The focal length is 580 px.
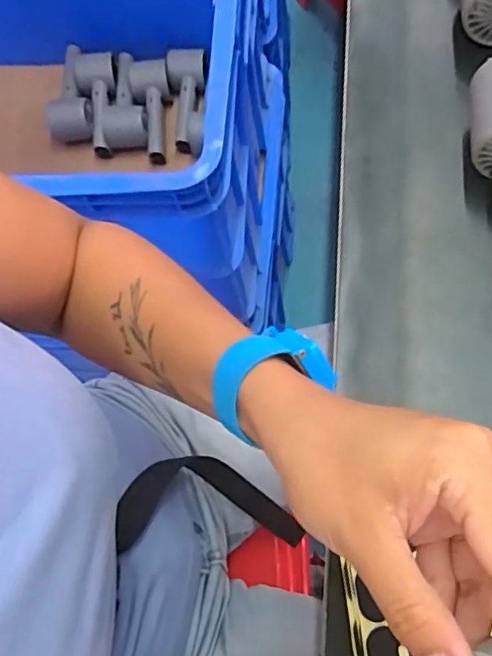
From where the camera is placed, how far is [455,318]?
0.36 meters

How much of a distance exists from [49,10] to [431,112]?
0.73 m

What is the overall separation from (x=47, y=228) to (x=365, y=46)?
0.28m

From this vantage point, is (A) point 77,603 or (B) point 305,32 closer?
(A) point 77,603

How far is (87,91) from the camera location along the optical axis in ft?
3.12

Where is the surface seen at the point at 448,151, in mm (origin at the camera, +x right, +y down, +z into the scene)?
(144, -120, 404)

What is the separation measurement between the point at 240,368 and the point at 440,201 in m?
0.22

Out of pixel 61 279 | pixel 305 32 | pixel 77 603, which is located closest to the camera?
pixel 77 603

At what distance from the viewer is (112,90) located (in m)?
0.95

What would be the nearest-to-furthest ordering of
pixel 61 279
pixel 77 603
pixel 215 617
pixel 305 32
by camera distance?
pixel 77 603, pixel 61 279, pixel 215 617, pixel 305 32

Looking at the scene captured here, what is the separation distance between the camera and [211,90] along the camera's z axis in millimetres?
552

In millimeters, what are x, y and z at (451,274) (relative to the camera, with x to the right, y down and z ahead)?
(136, -33, 369)

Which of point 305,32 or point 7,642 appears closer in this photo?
point 7,642

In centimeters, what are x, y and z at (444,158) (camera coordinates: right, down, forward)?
(14.1, -11.5, 40.3)

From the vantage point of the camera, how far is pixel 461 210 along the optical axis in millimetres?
386

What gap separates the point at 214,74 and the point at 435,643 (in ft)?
1.69

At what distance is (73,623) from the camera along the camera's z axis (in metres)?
0.22

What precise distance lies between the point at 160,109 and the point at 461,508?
90.1 centimetres

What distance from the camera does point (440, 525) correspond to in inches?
8.06

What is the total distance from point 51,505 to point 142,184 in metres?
0.34

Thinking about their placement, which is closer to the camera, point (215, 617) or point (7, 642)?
point (7, 642)

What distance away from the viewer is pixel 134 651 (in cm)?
36.7

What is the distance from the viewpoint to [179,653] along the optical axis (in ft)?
1.36
